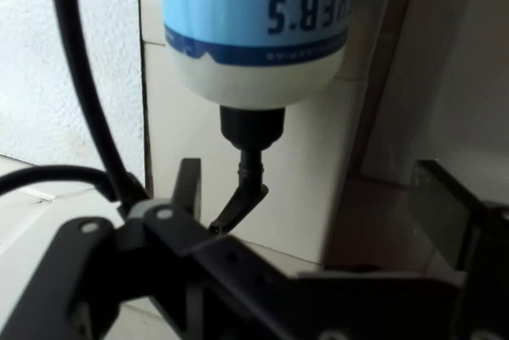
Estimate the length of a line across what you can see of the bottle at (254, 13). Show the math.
True size ≈ 5.5 cm
Opposite edges: (163, 13), (349, 13)
Apparent size = 349 − 163 = 186 px
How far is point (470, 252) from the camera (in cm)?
9.5
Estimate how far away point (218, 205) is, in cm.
25.9
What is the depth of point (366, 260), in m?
0.36
